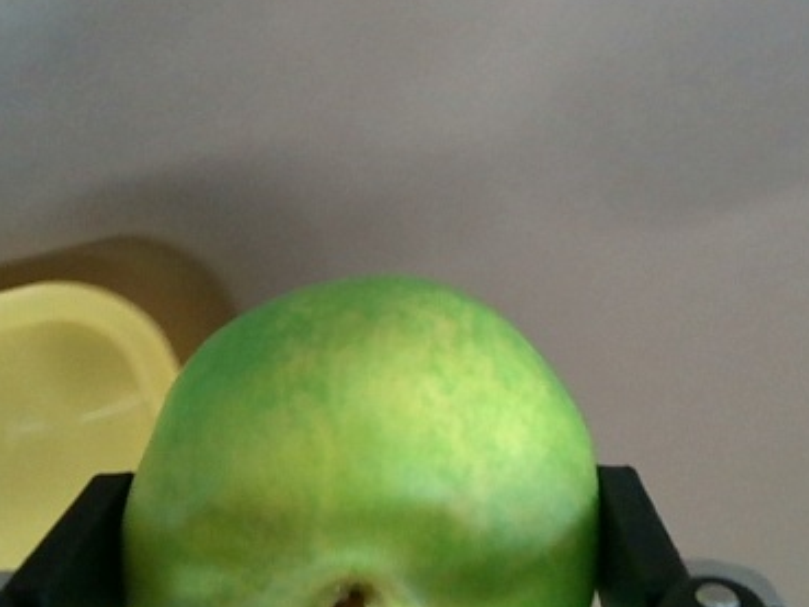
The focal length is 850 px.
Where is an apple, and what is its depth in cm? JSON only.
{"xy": [360, 513], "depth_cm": 11.7}
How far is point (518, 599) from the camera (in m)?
0.122
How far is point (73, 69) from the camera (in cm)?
28.6
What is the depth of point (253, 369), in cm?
12.9
